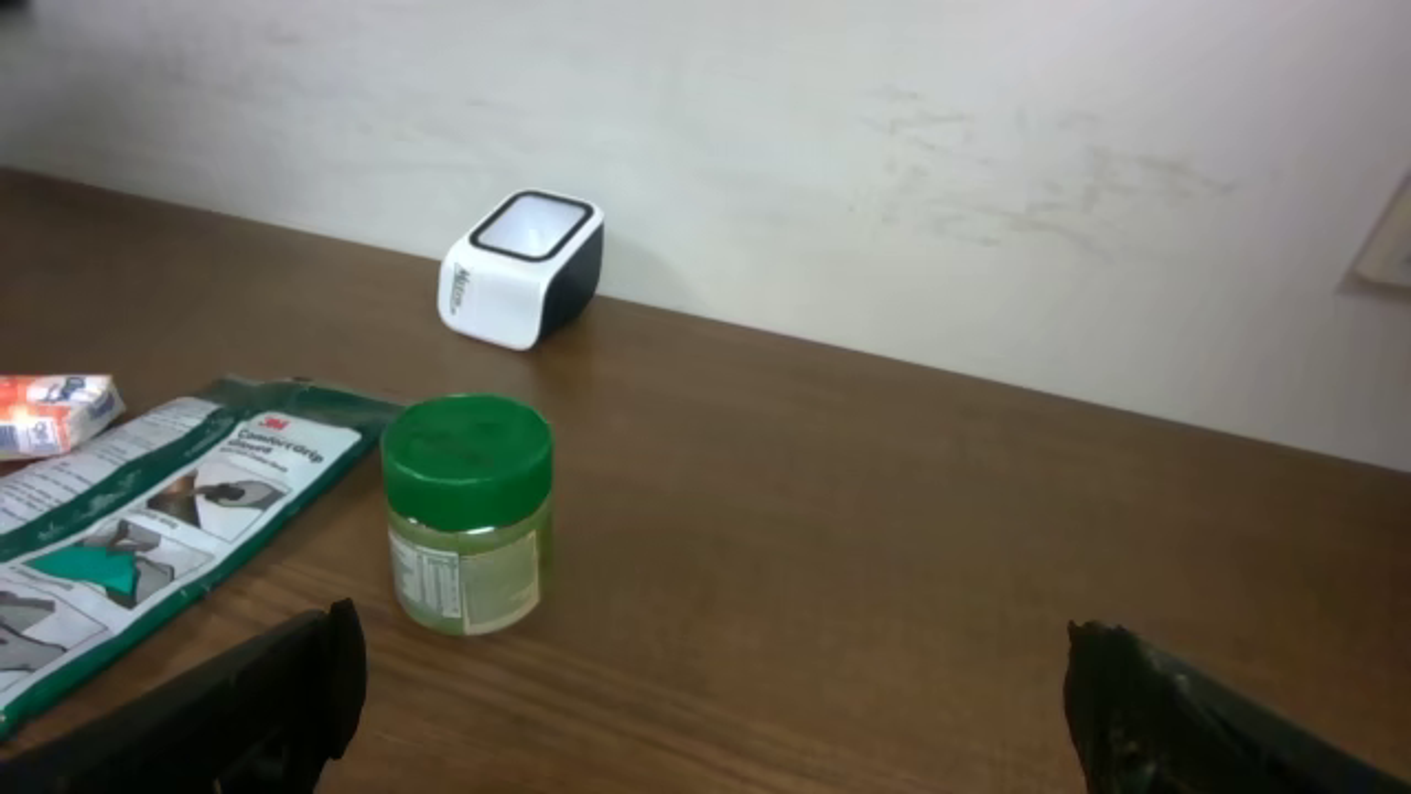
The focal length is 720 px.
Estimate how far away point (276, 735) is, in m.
0.081
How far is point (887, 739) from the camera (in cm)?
28.5
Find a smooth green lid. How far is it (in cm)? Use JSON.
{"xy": [468, 442], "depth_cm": 28.1}
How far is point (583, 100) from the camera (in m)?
0.575
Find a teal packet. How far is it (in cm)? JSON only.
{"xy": [148, 510], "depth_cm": 31.8}
